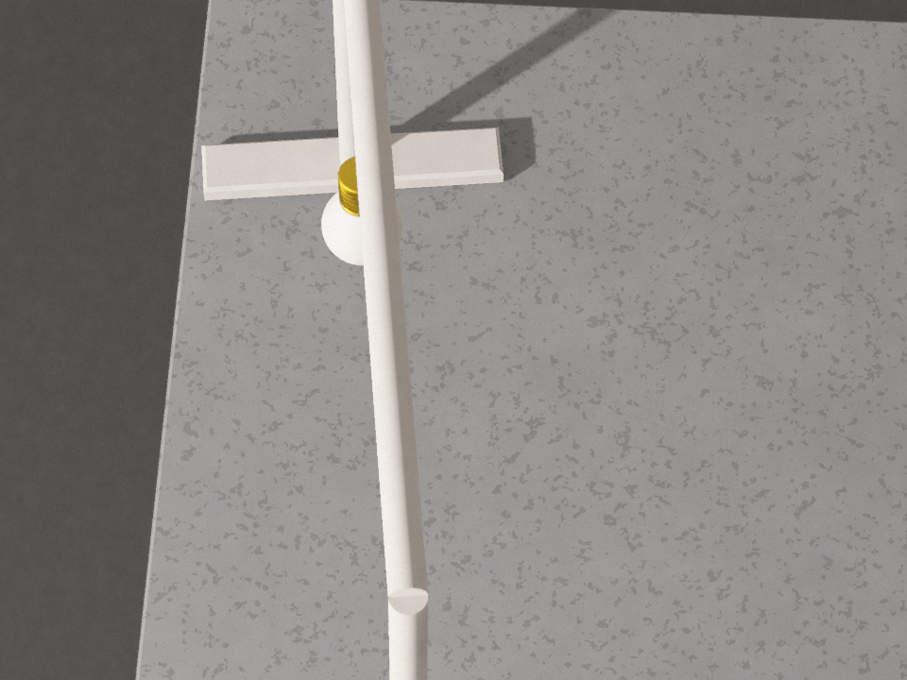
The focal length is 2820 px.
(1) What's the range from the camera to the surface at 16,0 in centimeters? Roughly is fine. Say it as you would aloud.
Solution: two hundred seventy-one centimetres
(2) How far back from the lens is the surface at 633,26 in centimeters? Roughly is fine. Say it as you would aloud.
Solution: one hundred fifty-seven centimetres
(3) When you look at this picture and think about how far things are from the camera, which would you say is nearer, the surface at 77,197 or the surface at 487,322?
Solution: the surface at 487,322
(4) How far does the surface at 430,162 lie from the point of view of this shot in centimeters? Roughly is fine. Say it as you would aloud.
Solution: one hundred fifty-one centimetres
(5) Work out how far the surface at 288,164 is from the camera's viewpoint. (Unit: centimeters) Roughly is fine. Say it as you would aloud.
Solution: one hundred fifty-one centimetres
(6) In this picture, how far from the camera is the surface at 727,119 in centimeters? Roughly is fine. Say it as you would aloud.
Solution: one hundred fifty-four centimetres
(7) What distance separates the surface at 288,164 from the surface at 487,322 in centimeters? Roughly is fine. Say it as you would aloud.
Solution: fourteen centimetres
